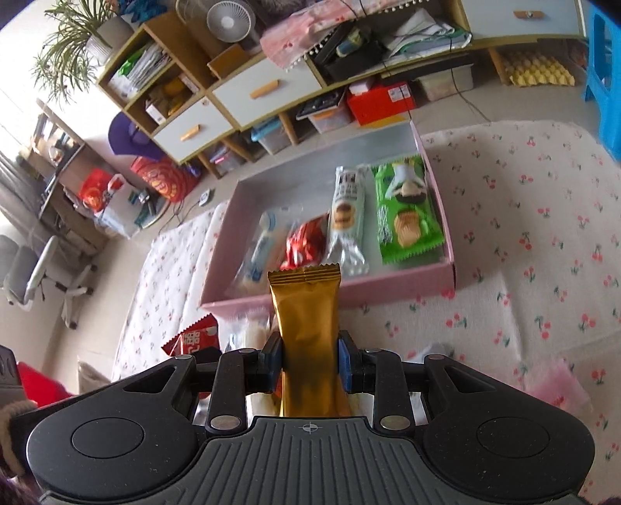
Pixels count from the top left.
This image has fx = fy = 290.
Please compare the point at (x=455, y=65) and the point at (x=339, y=160) and say which is nearer to the camera.
the point at (x=339, y=160)
If I'm looking through this camera, how far away is the point at (x=511, y=325) (centimeters)?
18.1 centimetres
Is the point at (x=398, y=339) at less than 9 centimetres from the camera?
no
The point at (x=236, y=190) vs the point at (x=505, y=90), which is nearer the lens?
the point at (x=236, y=190)
What's the depth of the point at (x=544, y=216) in this frame (centimeters)?
20.2 centimetres
What is the direct line distance between the point at (x=455, y=65) and the point at (x=339, y=160) (centimeters)?
76.1 centimetres
